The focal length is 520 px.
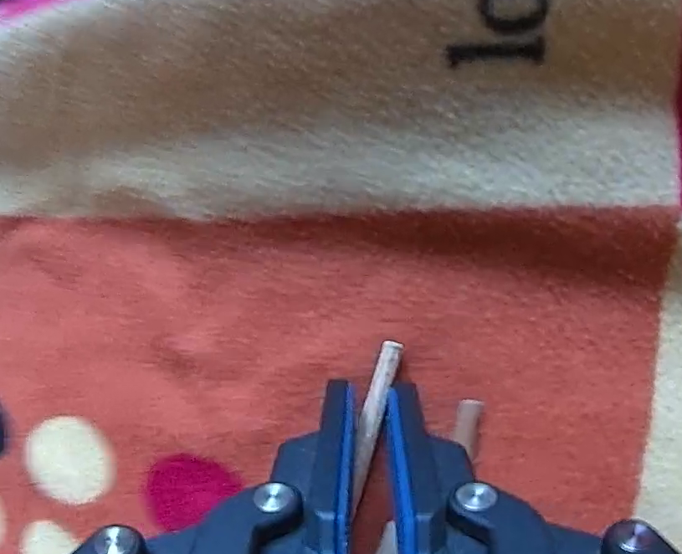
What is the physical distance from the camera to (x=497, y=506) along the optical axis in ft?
0.250

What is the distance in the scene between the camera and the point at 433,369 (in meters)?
0.129

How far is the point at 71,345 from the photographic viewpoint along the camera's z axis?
16.1 centimetres

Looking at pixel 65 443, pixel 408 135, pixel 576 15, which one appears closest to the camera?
pixel 576 15

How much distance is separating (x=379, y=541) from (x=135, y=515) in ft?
0.248

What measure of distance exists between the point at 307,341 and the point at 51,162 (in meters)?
0.120

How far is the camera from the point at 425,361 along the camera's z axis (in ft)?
0.428

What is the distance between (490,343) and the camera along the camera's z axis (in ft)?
0.417

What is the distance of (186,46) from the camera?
0.447 ft

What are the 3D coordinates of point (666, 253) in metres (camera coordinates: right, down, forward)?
(0.083, -0.006, 0.113)

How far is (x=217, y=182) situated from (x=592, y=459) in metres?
0.131

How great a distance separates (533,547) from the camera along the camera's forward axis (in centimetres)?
6.6

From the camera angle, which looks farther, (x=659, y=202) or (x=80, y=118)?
(x=80, y=118)

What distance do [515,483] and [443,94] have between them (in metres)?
0.100

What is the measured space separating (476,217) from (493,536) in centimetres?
8.1

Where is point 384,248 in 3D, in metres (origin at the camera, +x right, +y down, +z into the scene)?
(0.012, -0.008, 0.140)

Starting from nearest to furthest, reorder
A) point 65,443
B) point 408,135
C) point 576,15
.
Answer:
point 576,15, point 408,135, point 65,443

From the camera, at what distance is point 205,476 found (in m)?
0.136

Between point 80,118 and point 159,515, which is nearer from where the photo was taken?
point 159,515

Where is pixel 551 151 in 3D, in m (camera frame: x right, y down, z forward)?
(0.053, -0.032, 0.120)

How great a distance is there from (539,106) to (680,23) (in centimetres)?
4.6

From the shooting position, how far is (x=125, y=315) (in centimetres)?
15.8
